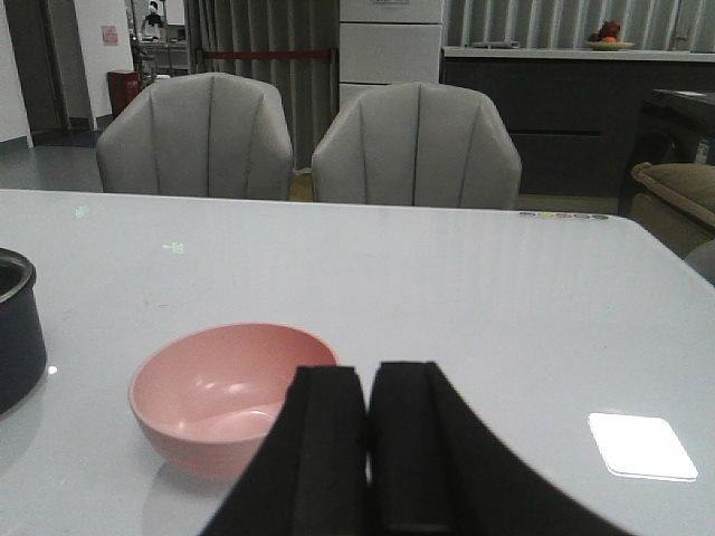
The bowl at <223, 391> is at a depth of 40.2 centimetres.
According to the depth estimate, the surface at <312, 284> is 63.6 centimetres from the camera.
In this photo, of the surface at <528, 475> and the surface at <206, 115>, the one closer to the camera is the surface at <528, 475>.
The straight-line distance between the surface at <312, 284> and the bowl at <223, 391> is 24.7 centimetres.
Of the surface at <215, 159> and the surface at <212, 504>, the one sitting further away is the surface at <215, 159>.
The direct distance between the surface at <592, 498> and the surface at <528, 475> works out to 32.0 centimetres.
